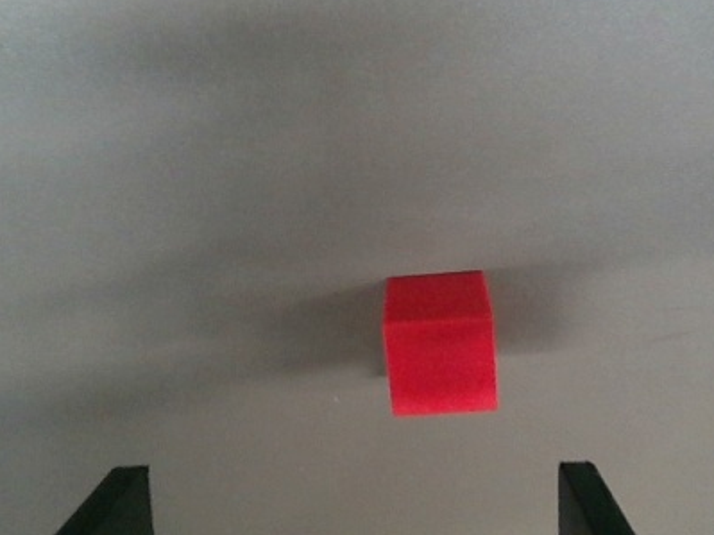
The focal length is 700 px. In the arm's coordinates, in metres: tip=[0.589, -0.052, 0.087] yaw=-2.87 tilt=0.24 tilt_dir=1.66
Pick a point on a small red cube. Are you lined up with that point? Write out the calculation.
Small red cube: at (442, 344)
Where the gripper would land: (380, 297)
Gap right in the picture ≈ 0.023 m
Gap up in the picture ≈ -0.001 m
Picture right, in the arm's axes = (cos(yaw), sin(yaw)) = (cos(-2.87), sin(-2.87)) = (-0.963, -0.268)
Picture up, in the arm's axes = (-sin(yaw), cos(yaw)) = (0.268, -0.963)
Move = gap right × picture right + gap up × picture up = 0.023 × (-0.963, -0.268) + (-0.001) × (0.268, -0.963) = (-0.022, -0.005) m
Target = tip + move = (0.589, -0.052) + (-0.022, -0.005) = (0.567, -0.057) m
Length of the move = √((-0.022)² + (-0.005)²) = 0.023 m
Lined up (within 0.02 m)? 0.023 ≥ 0.02, so no
